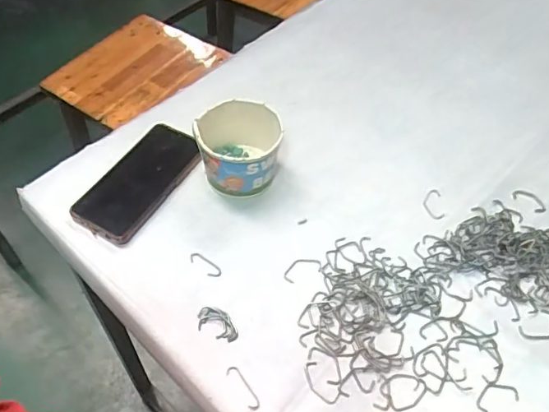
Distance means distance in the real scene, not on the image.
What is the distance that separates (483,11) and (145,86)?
576mm

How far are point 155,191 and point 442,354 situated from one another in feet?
1.090

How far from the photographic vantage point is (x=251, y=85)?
0.675 metres

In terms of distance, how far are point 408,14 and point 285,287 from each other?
1.638 feet

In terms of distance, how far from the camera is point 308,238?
0.541m

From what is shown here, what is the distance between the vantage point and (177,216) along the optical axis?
0.549 meters

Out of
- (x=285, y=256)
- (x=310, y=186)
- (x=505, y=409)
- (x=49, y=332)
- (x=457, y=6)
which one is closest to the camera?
(x=505, y=409)

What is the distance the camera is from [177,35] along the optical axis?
3.304 ft

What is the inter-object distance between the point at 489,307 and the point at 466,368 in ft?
0.231

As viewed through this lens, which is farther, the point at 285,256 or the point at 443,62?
the point at 443,62

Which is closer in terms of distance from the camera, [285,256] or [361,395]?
[361,395]

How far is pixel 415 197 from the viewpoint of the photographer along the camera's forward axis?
0.580 meters

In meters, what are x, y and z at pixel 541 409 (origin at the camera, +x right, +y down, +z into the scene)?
(0.225, 0.173, 0.444)

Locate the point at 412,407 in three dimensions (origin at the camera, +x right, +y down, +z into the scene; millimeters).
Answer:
(118, 174, 442)

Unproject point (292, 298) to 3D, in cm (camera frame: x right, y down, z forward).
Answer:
(1.7, 9.1, 49.8)

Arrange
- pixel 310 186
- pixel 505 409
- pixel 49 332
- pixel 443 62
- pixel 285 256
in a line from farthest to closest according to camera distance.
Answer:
pixel 49 332, pixel 443 62, pixel 310 186, pixel 285 256, pixel 505 409

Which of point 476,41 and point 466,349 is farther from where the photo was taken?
point 476,41

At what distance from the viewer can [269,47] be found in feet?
2.384

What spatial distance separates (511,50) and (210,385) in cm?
61.7

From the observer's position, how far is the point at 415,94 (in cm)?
66.5

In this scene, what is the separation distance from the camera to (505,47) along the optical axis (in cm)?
73.6

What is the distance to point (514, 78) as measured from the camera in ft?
2.295

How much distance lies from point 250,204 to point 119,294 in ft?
0.574
